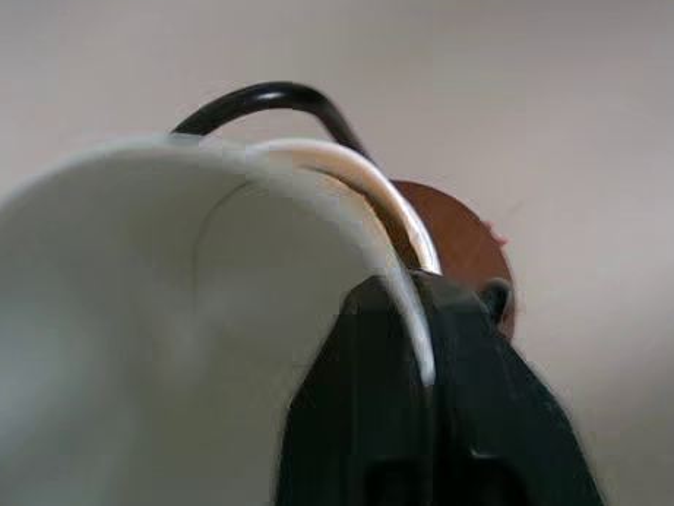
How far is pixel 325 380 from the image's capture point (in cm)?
6.5

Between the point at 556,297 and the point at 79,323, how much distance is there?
0.181 m

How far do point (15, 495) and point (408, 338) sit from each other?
65 millimetres

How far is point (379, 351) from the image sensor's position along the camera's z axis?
0.066 m

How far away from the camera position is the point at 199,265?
0.141 metres

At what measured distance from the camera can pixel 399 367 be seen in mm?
65

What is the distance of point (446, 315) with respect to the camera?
0.233 feet

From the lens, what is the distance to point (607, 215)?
0.227 m

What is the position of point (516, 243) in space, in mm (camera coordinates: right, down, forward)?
(73, -4, 234)

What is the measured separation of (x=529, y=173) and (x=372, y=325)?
0.187 metres

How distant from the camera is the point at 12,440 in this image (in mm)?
89

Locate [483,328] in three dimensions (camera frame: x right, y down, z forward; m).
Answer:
(0.017, 0.009, 0.069)

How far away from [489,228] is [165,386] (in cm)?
14.9

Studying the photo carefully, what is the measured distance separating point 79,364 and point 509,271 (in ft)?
0.560

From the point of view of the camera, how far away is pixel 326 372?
0.065 meters

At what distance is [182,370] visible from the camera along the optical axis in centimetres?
13.6

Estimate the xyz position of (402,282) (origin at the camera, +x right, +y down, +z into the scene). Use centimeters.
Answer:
(0.9, 0.4, 7.7)

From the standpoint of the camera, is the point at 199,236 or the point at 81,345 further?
the point at 199,236
